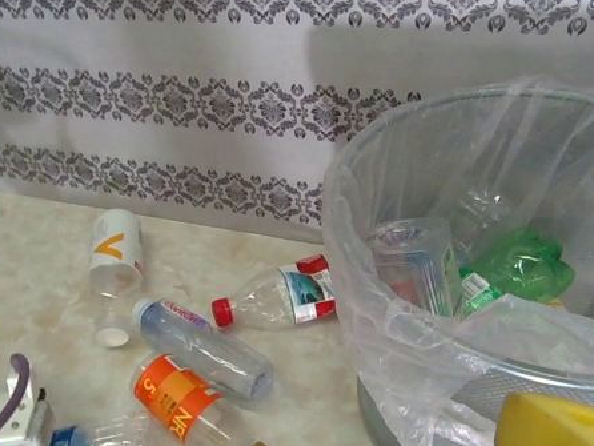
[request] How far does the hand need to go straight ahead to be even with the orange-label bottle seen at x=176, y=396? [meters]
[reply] Roughly 0.316 m ahead of the tips.
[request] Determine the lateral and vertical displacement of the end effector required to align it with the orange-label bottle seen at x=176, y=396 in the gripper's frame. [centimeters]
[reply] Move 5.9 cm to the left and 30.1 cm down.
